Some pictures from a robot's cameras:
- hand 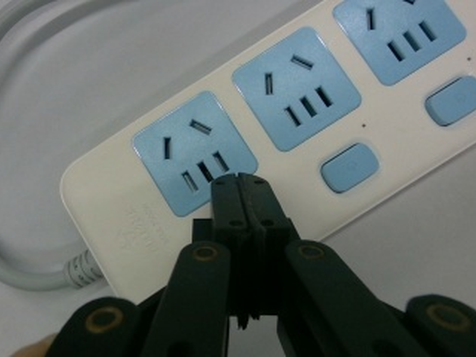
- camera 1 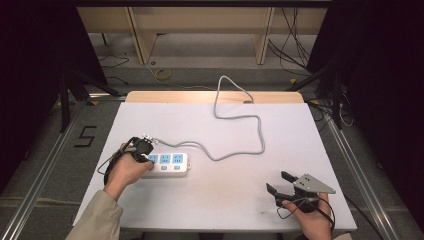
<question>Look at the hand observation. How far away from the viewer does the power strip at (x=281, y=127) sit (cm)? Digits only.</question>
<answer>11.3</answer>
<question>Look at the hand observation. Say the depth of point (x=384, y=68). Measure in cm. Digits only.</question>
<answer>11.5</answer>
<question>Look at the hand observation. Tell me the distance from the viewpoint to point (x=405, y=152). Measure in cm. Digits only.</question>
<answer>11.4</answer>
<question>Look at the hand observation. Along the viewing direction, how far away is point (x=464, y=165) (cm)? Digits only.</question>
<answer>14.5</answer>
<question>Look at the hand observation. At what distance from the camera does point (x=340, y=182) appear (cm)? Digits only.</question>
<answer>11.2</answer>
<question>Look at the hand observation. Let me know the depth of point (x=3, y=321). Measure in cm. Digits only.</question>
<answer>13.6</answer>
